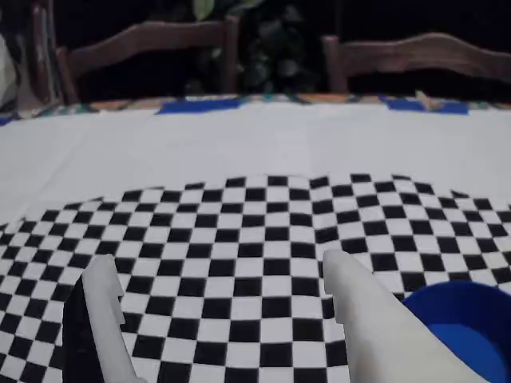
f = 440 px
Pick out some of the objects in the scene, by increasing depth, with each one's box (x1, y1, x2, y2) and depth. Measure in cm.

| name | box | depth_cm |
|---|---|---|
| blue bowl | [403, 281, 511, 383] | 25.2 |
| checkered cloth | [0, 174, 511, 383] | 30.2 |
| wooden chair | [322, 33, 511, 93] | 70.7 |
| wooden chair | [57, 16, 239, 104] | 74.5 |
| green plant | [192, 0, 319, 93] | 98.6 |

